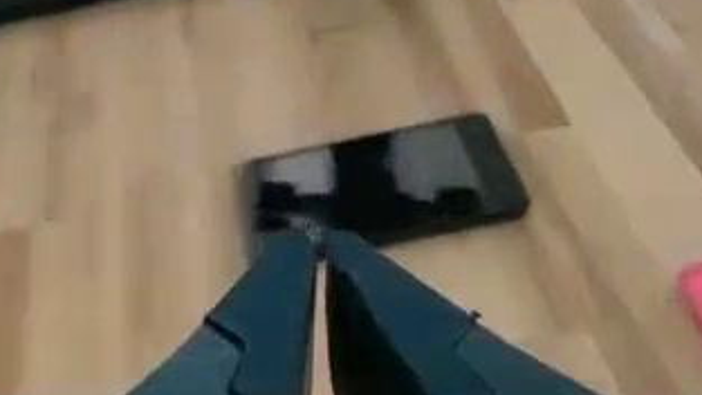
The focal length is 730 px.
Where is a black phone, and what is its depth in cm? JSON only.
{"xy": [413, 182], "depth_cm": 39.7}
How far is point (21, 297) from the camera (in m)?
0.40
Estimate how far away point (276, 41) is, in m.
0.51
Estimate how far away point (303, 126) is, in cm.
44.8
